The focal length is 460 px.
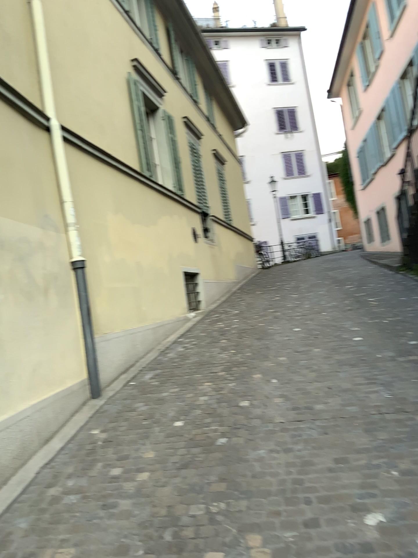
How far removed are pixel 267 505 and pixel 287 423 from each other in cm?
106

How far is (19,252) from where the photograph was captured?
12.3ft

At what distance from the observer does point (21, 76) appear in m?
4.45

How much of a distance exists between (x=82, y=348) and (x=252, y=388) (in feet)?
5.78

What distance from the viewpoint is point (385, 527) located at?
2184 mm

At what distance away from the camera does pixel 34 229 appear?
4070 mm

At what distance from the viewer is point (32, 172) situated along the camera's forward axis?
13.9ft

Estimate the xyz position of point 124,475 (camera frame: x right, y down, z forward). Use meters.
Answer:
(-0.55, 1.28, 2.99)

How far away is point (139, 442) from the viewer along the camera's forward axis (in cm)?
347

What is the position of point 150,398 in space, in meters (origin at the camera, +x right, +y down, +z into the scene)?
(-0.57, 1.16, 4.43)

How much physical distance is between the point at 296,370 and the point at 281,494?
2212mm

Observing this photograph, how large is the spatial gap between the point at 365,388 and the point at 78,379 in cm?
265

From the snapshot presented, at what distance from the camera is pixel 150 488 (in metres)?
2.79

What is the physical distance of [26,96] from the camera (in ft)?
14.6

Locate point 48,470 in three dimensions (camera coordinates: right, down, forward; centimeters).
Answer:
(-112, 134, 321)

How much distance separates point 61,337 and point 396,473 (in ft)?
9.76

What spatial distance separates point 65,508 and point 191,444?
95 cm

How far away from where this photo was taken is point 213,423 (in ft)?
12.0
